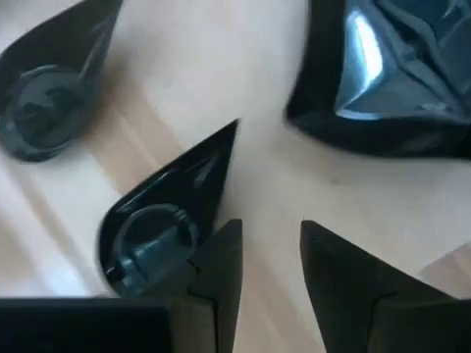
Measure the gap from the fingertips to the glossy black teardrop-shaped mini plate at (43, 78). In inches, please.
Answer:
4.6 inches in a straight line.
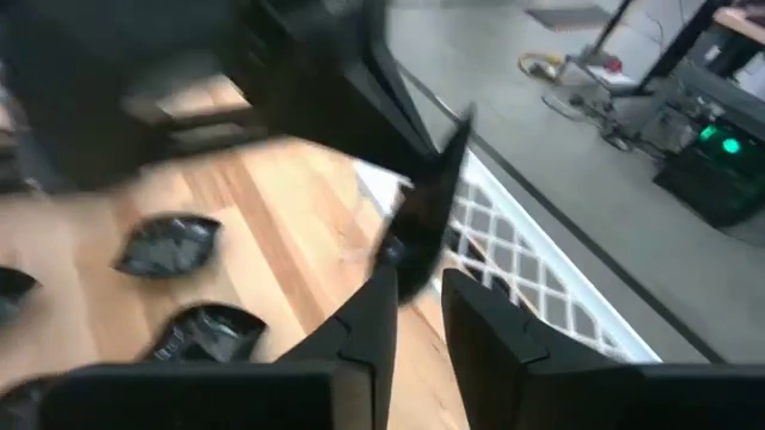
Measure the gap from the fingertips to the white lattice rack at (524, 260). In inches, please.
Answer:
10.4 inches in a straight line.
